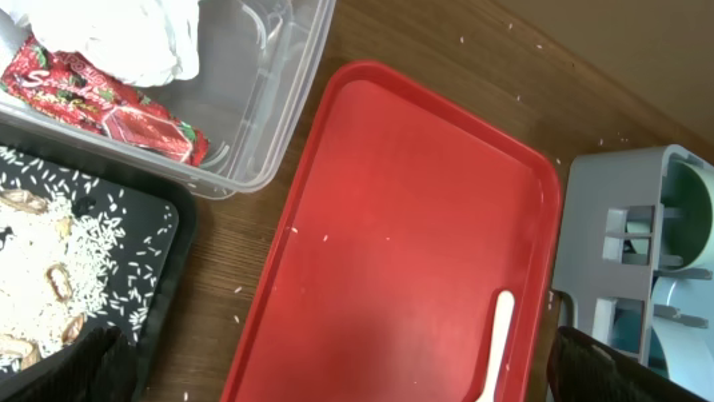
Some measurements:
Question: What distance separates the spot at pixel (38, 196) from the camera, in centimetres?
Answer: Close to 28.4 cm.

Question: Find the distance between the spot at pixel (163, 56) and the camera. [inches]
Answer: The depth is 11.7 in.

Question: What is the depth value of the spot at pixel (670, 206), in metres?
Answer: Roughly 0.456 m from the viewpoint.

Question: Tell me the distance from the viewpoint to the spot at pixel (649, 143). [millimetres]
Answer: About 595 mm.

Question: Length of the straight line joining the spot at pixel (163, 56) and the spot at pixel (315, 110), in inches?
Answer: 5.1 in or so.

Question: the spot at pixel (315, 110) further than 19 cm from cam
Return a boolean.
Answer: true

